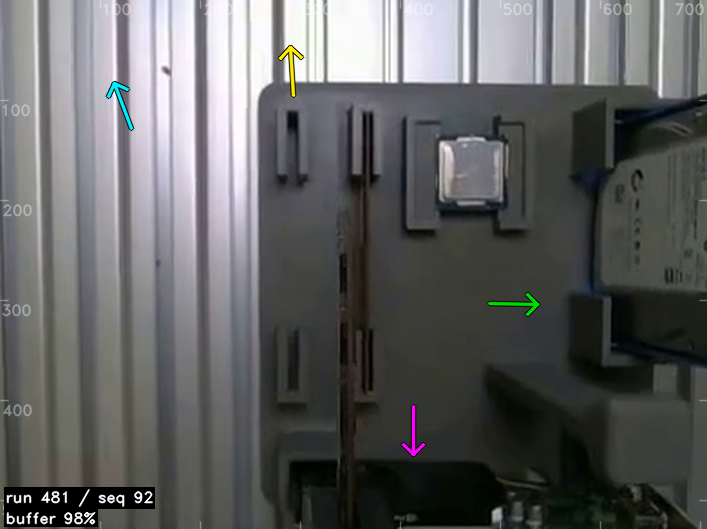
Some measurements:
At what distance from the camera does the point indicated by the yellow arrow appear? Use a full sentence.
The depth of the point indicated by the yellow arrow is 36.6cm.
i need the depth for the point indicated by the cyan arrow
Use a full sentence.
The distance between the camera and the point indicated by the cyan arrow comes out to 35.6cm.
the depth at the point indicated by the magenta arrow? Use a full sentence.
Along the camera's viewing axis, the point indicated by the magenta arrow is 36.8cm out.
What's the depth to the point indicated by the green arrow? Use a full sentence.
Relative to the camera, the point indicated by the green arrow sits at a depth of 37.5cm.
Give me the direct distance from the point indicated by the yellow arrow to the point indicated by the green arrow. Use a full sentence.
The point indicated by the yellow arrow and the point indicated by the green arrow are 18.3cm apart.
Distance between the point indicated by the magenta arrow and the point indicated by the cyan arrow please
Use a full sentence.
The distance separating the point indicated by the magenta arrow and the point indicated by the cyan arrow is roughly 24.3cm.
